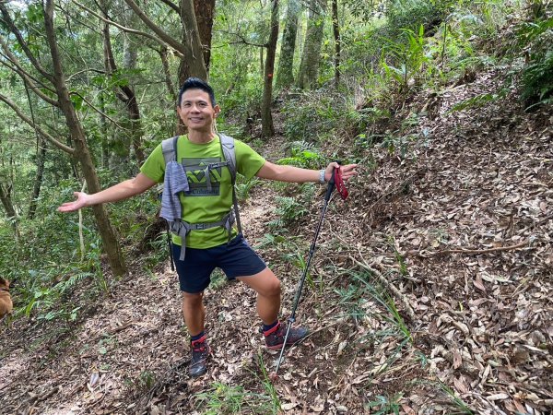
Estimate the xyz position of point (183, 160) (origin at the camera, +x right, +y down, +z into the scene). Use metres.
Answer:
(-0.72, -0.36, 2.79)

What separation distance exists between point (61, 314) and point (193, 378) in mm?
2731

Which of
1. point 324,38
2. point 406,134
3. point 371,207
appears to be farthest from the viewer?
point 324,38

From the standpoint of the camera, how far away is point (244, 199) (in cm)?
654

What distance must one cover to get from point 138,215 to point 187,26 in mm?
4030

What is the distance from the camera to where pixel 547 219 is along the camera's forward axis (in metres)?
2.90

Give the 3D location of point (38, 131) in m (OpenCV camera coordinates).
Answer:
(-3.14, -1.00, 4.76)

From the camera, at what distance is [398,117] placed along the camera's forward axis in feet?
18.1

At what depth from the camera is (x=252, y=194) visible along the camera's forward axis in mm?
6914

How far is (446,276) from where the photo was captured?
9.64 feet

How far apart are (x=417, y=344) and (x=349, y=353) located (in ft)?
1.69

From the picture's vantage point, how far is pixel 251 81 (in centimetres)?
1570

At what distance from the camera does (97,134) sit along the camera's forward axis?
6.86 metres

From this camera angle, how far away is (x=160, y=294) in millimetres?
4789

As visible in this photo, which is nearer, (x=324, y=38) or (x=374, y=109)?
(x=374, y=109)

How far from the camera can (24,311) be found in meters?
5.57

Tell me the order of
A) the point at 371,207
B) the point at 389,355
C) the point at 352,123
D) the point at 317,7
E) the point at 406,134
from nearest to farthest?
the point at 389,355 < the point at 371,207 < the point at 406,134 < the point at 352,123 < the point at 317,7

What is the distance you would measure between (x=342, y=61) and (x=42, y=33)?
7558 millimetres

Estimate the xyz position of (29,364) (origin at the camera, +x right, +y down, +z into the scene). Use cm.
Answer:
(-305, 194, 446)

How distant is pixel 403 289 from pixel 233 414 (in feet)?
5.43

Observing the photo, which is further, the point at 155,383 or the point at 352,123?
the point at 352,123

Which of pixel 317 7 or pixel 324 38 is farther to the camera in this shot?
pixel 324 38

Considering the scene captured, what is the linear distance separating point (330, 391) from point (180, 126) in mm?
4302
